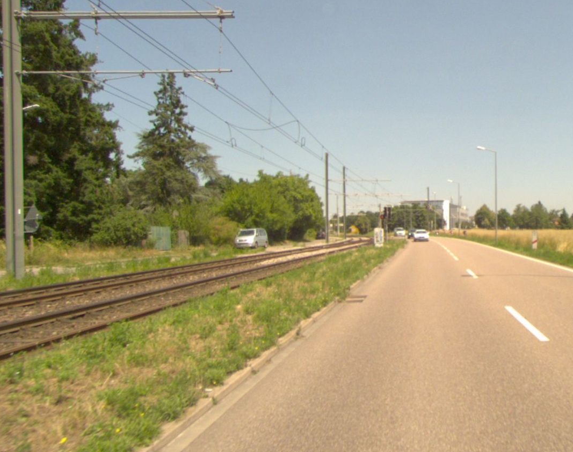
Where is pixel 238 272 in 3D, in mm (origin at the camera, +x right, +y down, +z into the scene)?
(-1569, 1792, 19912)

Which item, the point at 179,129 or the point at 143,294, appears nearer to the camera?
the point at 143,294

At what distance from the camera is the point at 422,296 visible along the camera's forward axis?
11.9m

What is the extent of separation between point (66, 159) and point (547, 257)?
32.0 metres

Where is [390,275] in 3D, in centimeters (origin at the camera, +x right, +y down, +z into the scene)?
(386, 182, 1754)

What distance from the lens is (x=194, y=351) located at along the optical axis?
671 cm

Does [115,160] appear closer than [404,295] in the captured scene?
No

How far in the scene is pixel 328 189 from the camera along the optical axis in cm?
5904

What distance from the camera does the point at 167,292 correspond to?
48.1 feet

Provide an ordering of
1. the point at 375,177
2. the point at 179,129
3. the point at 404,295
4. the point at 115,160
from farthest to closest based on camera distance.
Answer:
the point at 375,177 > the point at 179,129 > the point at 115,160 > the point at 404,295

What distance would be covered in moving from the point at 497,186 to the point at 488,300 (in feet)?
109

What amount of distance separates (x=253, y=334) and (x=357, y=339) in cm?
156

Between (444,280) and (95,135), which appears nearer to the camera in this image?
(444,280)

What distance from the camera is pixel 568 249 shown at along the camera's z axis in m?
22.2

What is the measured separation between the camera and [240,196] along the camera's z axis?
182 ft

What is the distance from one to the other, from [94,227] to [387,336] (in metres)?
31.3

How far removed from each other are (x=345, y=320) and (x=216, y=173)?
64.0 meters

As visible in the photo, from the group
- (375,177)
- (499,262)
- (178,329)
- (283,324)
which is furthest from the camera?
(375,177)

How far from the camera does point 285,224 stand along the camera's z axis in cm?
6128

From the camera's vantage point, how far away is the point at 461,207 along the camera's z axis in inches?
2723

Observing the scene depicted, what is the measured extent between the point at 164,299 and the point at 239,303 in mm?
3777

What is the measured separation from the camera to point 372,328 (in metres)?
8.38

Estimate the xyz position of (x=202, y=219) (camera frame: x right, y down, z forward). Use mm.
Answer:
(-6122, -516, 43321)
